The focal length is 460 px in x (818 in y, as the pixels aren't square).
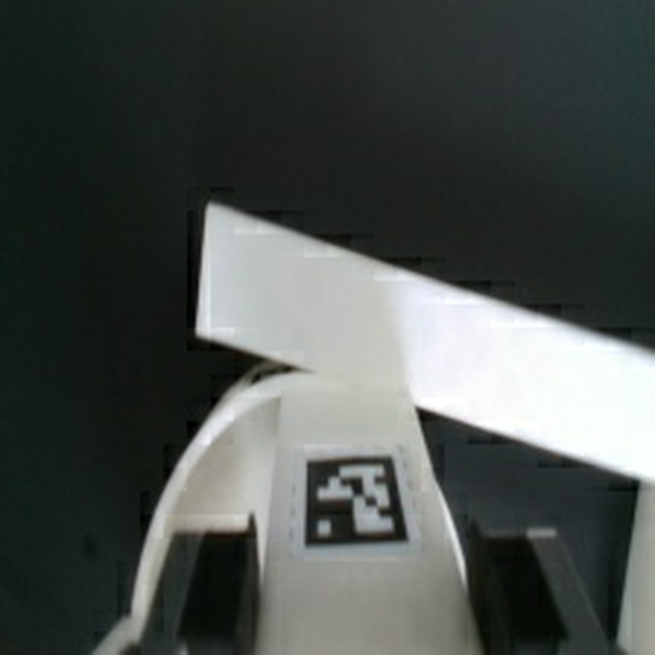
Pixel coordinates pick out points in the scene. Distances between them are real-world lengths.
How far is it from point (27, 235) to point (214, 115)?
67 mm

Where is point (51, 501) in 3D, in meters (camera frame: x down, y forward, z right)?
(0.035, 0.162, -0.098)

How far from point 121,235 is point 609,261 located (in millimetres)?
168

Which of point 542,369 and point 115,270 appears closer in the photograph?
point 542,369

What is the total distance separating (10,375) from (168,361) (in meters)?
0.054

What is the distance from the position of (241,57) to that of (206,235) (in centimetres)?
4.5

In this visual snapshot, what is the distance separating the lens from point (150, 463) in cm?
16.2

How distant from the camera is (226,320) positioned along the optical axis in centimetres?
12.9

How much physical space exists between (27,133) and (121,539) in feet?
0.275

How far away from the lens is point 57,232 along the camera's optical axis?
0.157 meters

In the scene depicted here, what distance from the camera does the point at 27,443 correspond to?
0.527ft

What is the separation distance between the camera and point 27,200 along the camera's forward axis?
0.156 metres

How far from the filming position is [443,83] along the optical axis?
156 millimetres

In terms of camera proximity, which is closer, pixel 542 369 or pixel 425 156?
pixel 542 369

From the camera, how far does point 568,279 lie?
0.161 metres

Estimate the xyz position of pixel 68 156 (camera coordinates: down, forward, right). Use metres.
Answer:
(-0.031, 0.155, -0.088)

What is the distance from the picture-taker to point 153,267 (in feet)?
0.519

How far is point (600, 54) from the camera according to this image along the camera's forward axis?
0.157 m

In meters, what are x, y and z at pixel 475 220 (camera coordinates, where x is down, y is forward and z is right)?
(-0.020, 0.159, 0.049)

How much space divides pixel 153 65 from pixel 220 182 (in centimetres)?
3.0

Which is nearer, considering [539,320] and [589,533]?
[539,320]
